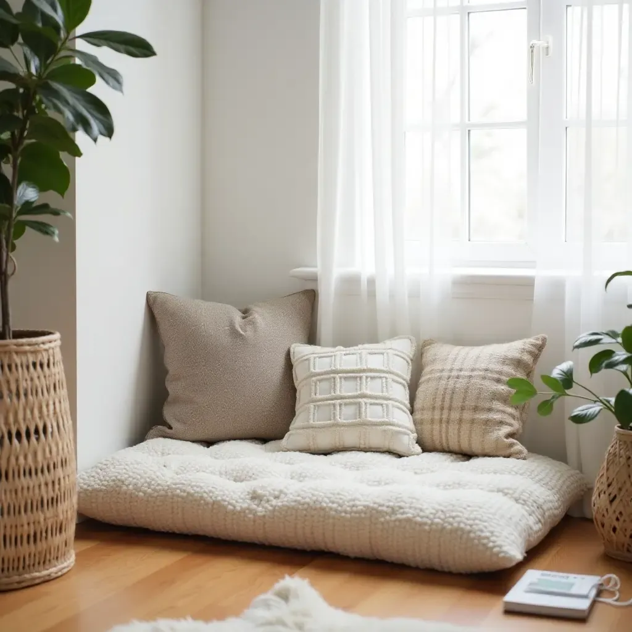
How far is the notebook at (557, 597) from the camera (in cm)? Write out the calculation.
Endpoints: (509, 590), (596, 598)
True size ≈ 18.1 cm
Apparent size = sqrt((596 - 509)^2 + (598 - 590)^2) = 87 px
Focal length ≈ 940 px
Distance = focal length * true size / apparent size = 940 * 18.1 / 87 = 195.6 cm
